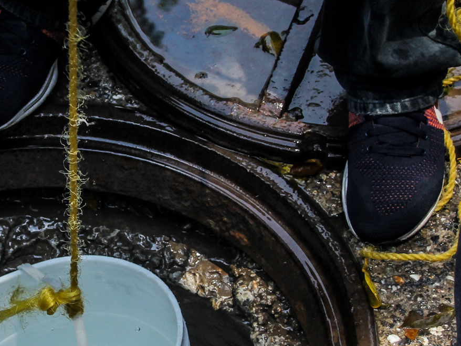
### Depth to the metal manhole cover @ column 239, row 9, please. Tell me briefly.
Roughly 1.63 metres from the viewpoint.

### please estimate depth for the navy sneaker @ column 393, row 174
Answer in a sentence.
It's roughly 1.37 metres from the lens.

### Could you tell me the width of the navy sneaker @ column 393, row 174? Answer in a sentence.
I'd estimate 0.11 metres.

